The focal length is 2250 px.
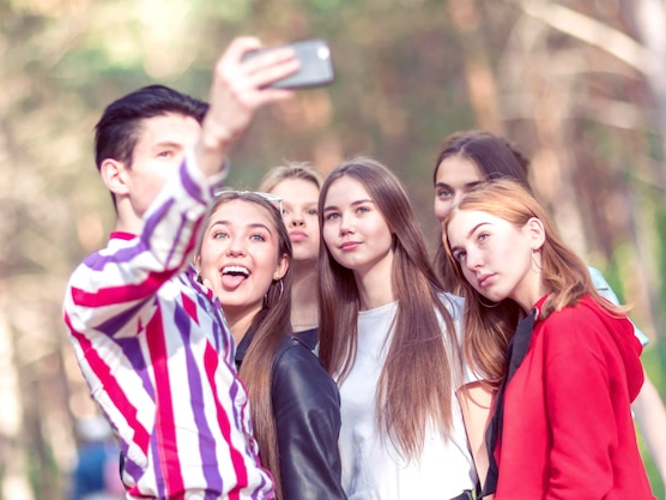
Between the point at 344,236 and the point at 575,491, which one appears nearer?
the point at 575,491

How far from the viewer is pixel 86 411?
253 ft

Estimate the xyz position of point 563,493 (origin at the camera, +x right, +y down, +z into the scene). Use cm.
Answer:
(76, 80, 746)

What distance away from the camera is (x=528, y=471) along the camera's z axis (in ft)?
25.4

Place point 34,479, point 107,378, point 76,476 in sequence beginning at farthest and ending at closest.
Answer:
point 34,479
point 76,476
point 107,378

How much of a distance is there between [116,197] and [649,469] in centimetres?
1518

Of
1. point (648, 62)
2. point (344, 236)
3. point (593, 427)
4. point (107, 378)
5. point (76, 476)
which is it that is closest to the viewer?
point (107, 378)

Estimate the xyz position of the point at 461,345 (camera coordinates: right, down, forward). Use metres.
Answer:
(0.50, 0.38, 8.83)

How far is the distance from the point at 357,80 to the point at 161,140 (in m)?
45.0

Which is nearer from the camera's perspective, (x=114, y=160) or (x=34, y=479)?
(x=114, y=160)

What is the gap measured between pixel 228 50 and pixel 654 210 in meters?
20.1

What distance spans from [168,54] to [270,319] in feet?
119

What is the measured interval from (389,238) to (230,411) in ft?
10.2

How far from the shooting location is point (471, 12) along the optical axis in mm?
49071

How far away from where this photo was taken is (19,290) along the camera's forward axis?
198 feet

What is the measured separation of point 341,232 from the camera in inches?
369

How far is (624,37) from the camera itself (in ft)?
133

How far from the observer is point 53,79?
146ft

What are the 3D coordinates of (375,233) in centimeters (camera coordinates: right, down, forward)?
(18, -7, 940)

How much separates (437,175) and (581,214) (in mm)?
51546

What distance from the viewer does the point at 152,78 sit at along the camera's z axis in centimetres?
4460

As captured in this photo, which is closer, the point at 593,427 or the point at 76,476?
the point at 593,427

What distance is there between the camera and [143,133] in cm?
660
